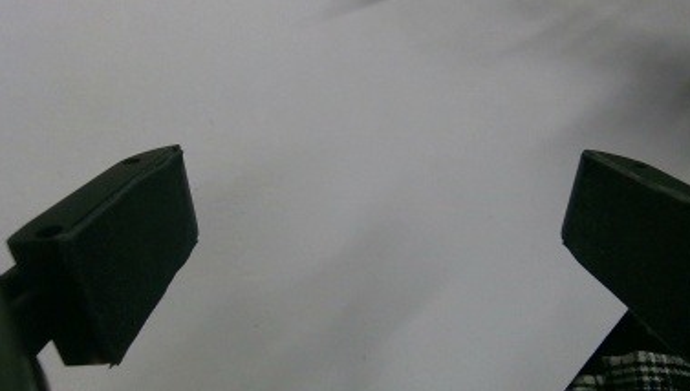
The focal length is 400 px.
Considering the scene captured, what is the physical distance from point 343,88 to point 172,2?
14.3 centimetres

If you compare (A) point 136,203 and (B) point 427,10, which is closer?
(A) point 136,203

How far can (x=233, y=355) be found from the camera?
159 mm

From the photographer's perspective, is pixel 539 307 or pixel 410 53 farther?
pixel 410 53

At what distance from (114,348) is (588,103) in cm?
31.3

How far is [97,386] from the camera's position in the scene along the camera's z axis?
148 millimetres

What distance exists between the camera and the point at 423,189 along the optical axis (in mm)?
217

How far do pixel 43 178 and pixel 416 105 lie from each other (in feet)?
0.678

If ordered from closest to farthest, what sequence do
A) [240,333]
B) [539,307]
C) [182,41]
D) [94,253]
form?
[94,253]
[240,333]
[539,307]
[182,41]

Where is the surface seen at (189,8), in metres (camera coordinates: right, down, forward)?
(-0.109, -0.132, 0.284)

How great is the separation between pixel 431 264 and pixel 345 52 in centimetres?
16.3

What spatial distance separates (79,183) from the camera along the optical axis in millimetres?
195

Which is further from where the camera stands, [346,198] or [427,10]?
[427,10]

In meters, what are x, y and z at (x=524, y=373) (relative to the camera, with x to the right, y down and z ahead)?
(0.078, 0.077, 0.167)

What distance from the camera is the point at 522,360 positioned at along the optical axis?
17.0 cm

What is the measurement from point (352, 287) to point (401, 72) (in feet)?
0.525

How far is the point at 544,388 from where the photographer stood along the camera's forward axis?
165 millimetres

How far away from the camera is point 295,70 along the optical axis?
26.0 cm

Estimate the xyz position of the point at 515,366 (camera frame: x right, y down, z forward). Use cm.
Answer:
(7.4, 7.5, 16.9)

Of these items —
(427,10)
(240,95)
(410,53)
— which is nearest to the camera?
(240,95)

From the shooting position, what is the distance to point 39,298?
2.34 inches

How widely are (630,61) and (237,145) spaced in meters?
0.316

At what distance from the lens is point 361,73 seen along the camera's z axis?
26.5 cm
